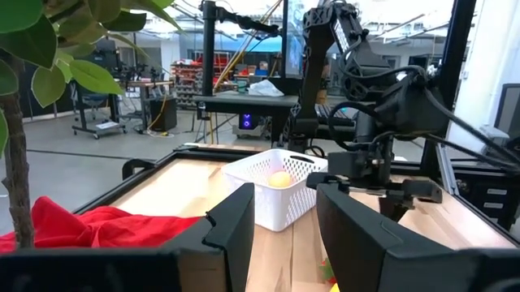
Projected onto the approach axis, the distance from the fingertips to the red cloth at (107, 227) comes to 20.0 cm.
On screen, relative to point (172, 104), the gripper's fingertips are lower.
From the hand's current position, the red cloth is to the left.
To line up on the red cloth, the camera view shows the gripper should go down.
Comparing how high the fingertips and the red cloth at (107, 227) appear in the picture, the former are higher.
